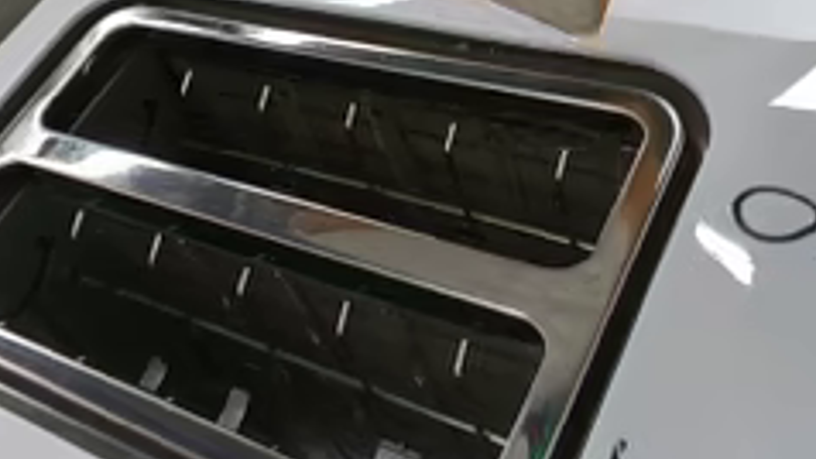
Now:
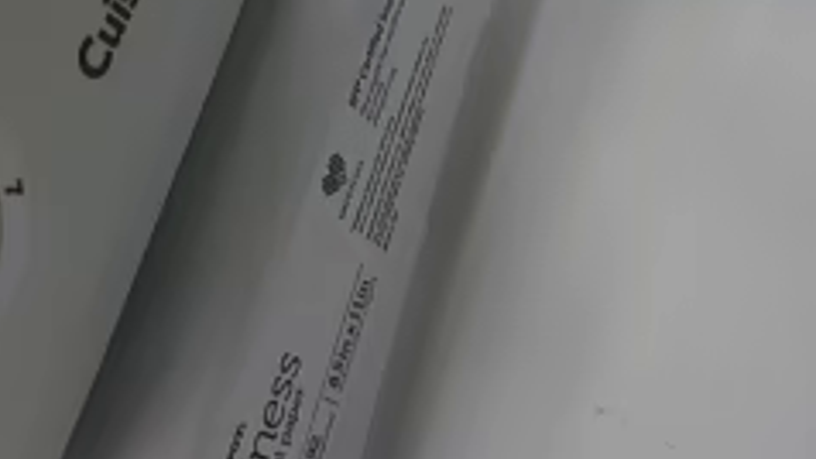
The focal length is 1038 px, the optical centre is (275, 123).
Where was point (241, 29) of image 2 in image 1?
out of view
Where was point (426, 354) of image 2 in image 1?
out of view
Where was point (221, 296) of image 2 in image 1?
out of view
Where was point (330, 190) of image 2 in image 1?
out of view
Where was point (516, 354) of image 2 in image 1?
out of view
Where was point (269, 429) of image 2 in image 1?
out of view
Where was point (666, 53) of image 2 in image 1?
out of view
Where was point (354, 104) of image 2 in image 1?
out of view
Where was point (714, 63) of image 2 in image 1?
out of view
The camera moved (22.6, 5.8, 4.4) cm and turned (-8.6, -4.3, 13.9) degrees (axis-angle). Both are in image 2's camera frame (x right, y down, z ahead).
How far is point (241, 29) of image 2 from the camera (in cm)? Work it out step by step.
Same point in image 1: out of view, so can't triangulate
Depth by eye: about 22.5 cm
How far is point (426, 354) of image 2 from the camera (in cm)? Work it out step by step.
Same point in image 1: out of view, so can't triangulate
Depth by eye: about 23.0 cm
